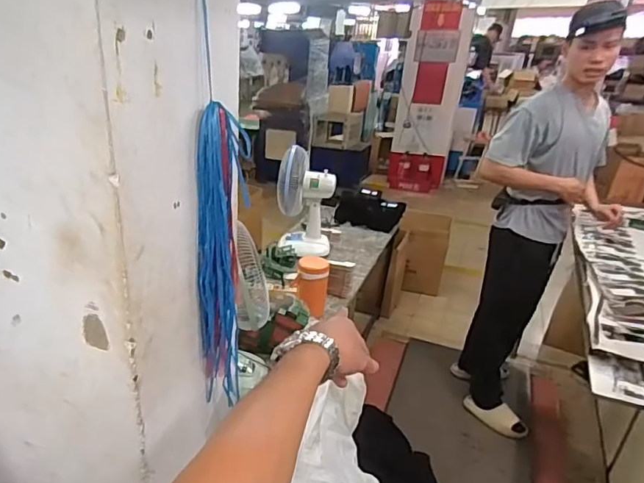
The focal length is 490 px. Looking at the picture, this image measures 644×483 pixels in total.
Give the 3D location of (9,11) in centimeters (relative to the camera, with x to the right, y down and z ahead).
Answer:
(-44.8, -32.8, 65.6)

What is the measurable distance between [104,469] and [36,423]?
225 millimetres

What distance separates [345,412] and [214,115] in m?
0.943

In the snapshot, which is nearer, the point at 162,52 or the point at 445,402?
the point at 162,52

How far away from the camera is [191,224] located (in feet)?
3.209

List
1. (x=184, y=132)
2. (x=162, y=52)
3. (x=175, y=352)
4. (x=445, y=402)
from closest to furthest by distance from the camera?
(x=162, y=52) → (x=184, y=132) → (x=175, y=352) → (x=445, y=402)

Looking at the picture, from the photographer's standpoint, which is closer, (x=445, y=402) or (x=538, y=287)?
(x=538, y=287)

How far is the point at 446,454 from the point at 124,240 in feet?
6.432

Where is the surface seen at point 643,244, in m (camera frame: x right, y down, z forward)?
(1.178, 0.028, 2.138)

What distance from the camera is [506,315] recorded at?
2.330 m

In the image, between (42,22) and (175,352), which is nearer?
(42,22)

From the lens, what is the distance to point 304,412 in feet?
1.467

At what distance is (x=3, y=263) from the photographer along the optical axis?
846 millimetres

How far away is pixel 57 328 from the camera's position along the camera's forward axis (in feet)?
2.877

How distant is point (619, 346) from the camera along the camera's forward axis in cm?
140.1

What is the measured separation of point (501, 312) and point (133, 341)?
1.868 m

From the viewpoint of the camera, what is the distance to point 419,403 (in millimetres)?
2526

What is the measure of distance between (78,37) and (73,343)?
0.555 meters

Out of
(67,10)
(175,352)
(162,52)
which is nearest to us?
(67,10)

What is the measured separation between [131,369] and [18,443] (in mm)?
539

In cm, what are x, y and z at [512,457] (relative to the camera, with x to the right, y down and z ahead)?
(78.8, 94.6, 224.7)

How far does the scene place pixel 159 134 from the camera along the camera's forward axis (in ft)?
2.689

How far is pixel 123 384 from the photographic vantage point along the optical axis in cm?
87.9
